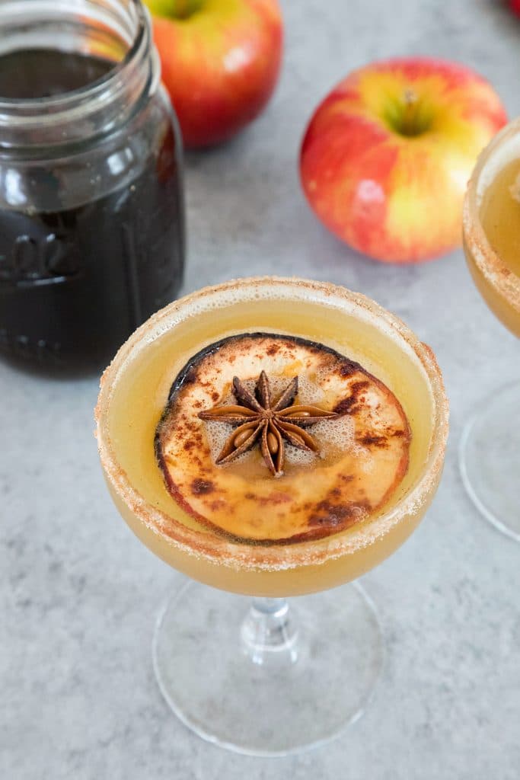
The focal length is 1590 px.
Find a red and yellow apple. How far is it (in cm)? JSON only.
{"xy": [398, 155], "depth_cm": 56.0}
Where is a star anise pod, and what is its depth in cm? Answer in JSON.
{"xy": [267, 423], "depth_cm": 43.1}
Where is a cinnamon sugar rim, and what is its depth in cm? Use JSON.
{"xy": [263, 551], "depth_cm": 39.5}
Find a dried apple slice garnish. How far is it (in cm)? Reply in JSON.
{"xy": [279, 439], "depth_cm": 42.9}
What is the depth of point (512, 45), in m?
0.668
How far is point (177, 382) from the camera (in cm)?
44.2
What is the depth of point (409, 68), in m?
0.592
